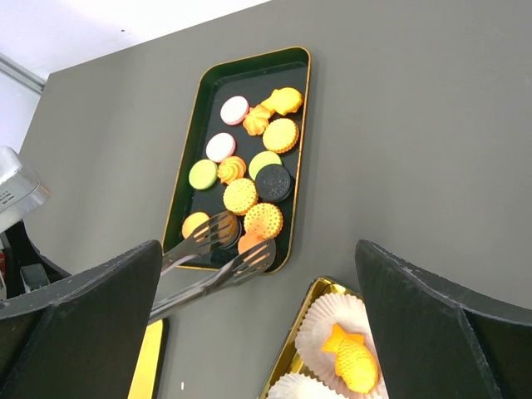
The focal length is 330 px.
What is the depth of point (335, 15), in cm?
46.5
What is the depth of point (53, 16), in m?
0.625
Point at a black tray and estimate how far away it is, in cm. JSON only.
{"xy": [252, 78], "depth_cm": 49.3}
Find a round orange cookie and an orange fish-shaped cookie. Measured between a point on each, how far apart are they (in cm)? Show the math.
Round orange cookie: at (263, 220), depth: about 38.5 cm
Orange fish-shaped cookie: at (355, 365), depth: about 28.5 cm
Offset in the image plane: about 14.7 cm
Depth offset = 38.5 - 28.5 = 10.0 cm
Total distance = sqrt(offset in the image plane^2 + depth offset^2) = sqrt(14.7^2 + 10.0^2) = 17.8 cm
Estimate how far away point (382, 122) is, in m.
0.379
